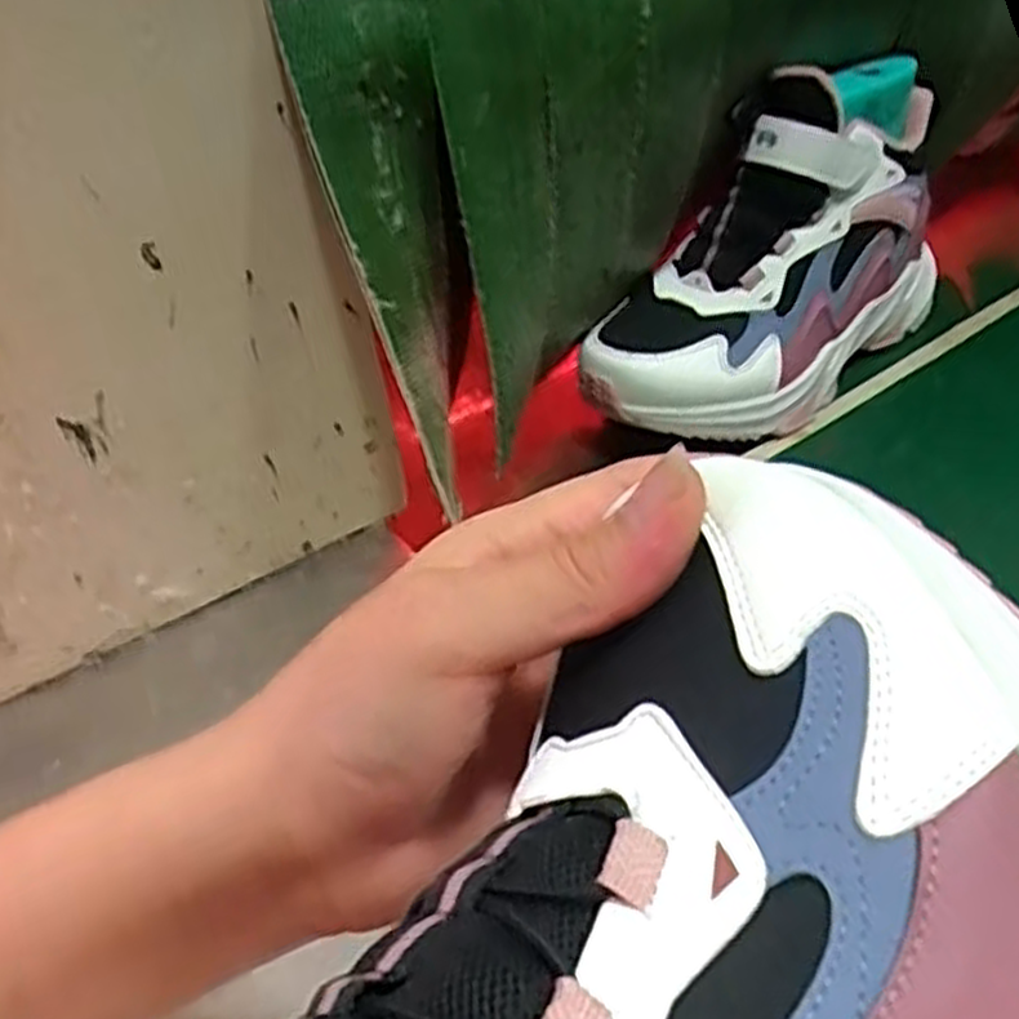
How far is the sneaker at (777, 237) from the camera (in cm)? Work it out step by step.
Edge pixels: (913, 56), (668, 434)
True span across the line of sight ≈ 22.7 cm
Span in pixels = √((913 − 668)² + (434 − 56)²) = 450 px
Focal length ≈ 1000 px
Depth = focal length × true span / span in pixels = 1000 × 22.7 / 450 = 50.4 cm
